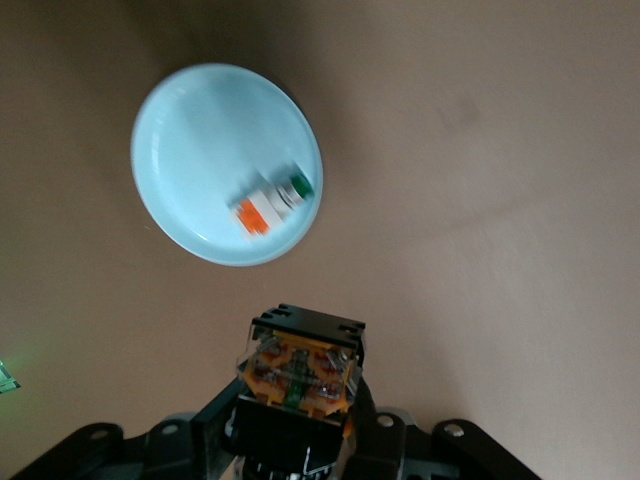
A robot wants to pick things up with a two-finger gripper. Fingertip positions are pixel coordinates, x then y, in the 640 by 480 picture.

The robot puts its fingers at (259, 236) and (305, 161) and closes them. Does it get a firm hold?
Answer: No

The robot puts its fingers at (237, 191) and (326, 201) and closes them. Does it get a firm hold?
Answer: Yes

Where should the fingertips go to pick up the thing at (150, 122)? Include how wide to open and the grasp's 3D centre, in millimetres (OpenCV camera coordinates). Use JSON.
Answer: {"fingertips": [[235, 189], [272, 268]], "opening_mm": 87, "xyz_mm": [-68, -14, 385]}

